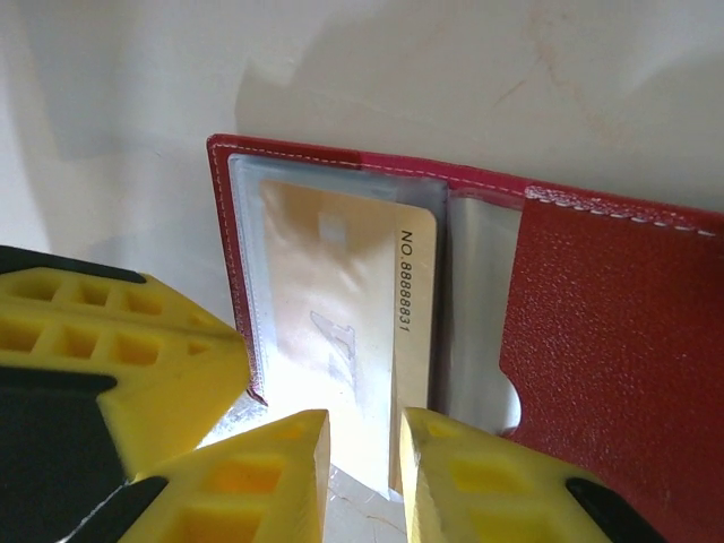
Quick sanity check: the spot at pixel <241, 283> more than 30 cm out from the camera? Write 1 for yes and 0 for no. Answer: 0
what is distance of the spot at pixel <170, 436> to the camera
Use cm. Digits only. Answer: 10.4
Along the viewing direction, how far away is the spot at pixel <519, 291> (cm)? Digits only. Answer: 8.9
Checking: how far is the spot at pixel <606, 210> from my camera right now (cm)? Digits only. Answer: 7.5
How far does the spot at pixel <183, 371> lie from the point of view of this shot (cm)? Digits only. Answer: 10.4
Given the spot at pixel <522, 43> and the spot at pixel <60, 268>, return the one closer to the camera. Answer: spot at pixel <522, 43>
